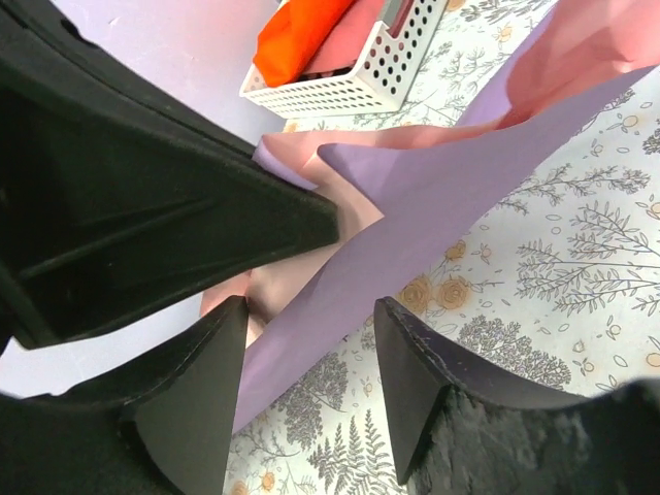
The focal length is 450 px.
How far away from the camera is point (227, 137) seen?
0.373 feet

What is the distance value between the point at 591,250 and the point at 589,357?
0.073 metres

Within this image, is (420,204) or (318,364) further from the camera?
(318,364)

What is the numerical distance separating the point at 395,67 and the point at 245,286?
41.2 centimetres

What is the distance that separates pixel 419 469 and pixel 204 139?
0.087 metres

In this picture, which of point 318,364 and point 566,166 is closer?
point 566,166

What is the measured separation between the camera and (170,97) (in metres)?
0.111

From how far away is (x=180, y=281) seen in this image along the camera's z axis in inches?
4.74

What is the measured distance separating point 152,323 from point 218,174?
0.665 metres

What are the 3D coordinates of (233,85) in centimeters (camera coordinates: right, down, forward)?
(-15.4, -25.9, 70.6)

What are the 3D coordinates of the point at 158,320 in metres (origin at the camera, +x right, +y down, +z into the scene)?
(-0.279, 0.118, 0.709)

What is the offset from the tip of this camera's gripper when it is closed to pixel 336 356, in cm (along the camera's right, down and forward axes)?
(1.3, 8.9, 29.9)

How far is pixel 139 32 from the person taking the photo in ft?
2.005

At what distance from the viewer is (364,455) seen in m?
0.384

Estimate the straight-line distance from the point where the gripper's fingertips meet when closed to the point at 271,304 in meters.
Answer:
0.014

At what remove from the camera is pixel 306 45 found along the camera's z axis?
1.738ft

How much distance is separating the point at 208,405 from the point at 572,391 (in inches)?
10.62

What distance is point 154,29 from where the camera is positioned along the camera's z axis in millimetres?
621

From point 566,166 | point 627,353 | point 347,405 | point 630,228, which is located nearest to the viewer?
point 627,353

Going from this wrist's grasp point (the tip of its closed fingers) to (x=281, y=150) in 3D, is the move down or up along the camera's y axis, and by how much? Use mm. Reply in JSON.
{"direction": "up", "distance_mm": 45}

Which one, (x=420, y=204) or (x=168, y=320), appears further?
(x=168, y=320)

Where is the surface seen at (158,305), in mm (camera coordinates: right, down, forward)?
(-46, 16, 116)

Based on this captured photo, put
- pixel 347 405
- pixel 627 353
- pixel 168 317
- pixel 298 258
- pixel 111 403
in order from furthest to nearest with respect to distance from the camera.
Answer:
pixel 168 317
pixel 347 405
pixel 627 353
pixel 298 258
pixel 111 403

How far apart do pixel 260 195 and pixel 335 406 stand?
0.356 meters

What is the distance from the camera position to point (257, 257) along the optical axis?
12.4 centimetres

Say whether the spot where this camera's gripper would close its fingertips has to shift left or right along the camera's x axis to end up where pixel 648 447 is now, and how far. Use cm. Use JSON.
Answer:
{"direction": "right", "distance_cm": 3.0}

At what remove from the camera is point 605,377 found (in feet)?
0.909
